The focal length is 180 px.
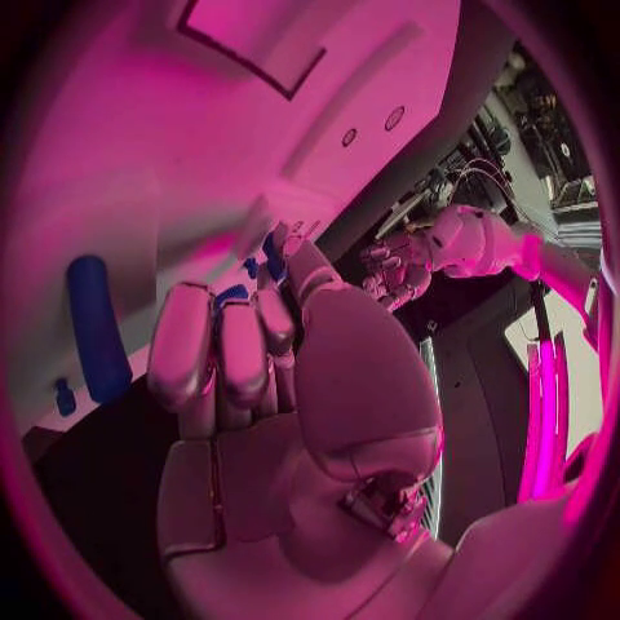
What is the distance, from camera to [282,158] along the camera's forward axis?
0.084 metres

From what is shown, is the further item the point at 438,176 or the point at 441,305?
the point at 441,305

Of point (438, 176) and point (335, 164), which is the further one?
point (438, 176)

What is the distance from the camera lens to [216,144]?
53 mm

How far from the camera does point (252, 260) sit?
0.162m

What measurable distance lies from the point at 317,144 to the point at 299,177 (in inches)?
0.93

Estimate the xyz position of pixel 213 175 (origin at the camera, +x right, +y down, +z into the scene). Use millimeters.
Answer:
(-42, -50, 64)

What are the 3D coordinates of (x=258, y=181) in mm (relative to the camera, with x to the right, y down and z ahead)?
(-27, -59, 87)

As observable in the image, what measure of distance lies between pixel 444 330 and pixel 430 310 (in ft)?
1.190

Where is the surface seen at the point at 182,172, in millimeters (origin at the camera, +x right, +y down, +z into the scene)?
(-50, -45, 52)

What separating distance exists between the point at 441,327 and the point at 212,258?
3.166 meters

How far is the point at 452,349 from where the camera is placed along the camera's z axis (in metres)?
1.934

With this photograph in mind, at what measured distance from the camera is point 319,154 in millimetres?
92

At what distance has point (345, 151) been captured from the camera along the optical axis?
105mm

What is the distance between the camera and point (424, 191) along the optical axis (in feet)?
3.359

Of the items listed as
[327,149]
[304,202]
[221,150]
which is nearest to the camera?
[221,150]

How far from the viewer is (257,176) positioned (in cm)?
8.3

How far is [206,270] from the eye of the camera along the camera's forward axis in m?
0.117

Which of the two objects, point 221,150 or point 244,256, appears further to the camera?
point 244,256

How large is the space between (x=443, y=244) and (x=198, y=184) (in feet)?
1.054

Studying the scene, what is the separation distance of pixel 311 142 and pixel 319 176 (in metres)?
0.033

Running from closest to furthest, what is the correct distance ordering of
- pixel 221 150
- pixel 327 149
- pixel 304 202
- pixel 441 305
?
1. pixel 221 150
2. pixel 327 149
3. pixel 304 202
4. pixel 441 305

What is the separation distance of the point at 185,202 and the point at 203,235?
2.7cm
